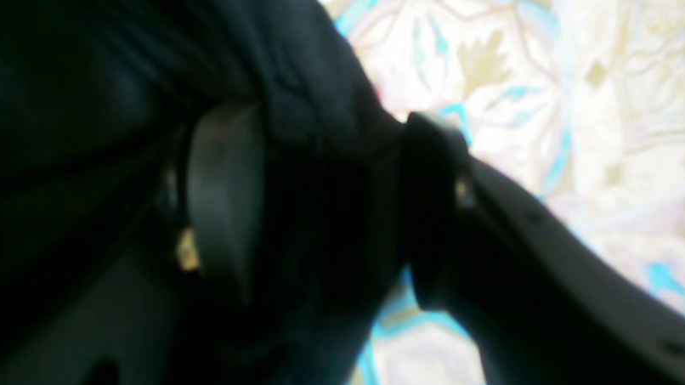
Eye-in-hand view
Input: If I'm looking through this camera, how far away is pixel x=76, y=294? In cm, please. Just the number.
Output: 6.2
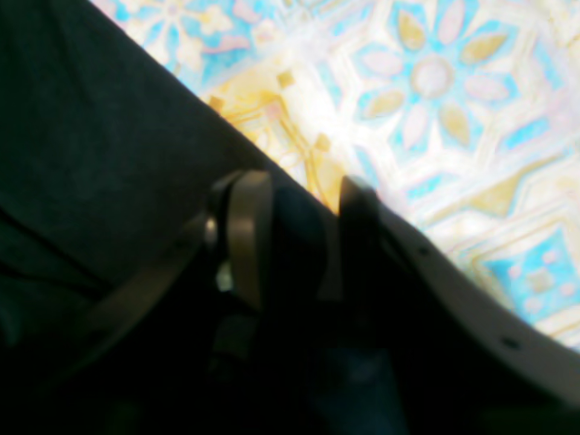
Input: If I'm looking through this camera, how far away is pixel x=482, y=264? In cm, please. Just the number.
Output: 11.7
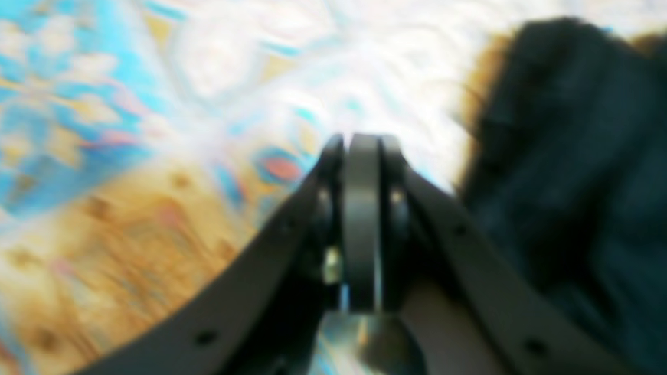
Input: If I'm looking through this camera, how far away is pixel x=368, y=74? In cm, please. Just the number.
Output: 18.8
